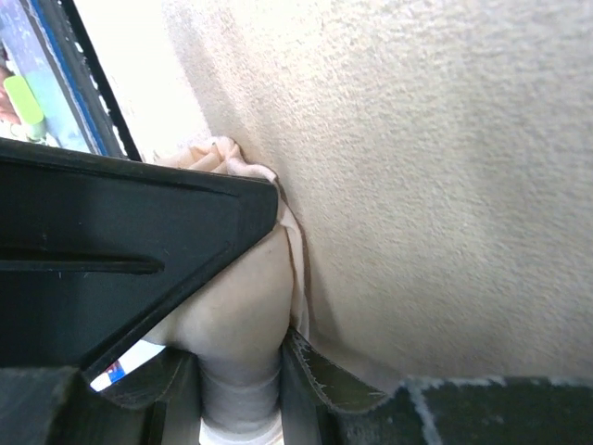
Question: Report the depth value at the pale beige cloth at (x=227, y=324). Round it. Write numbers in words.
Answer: eleven centimetres

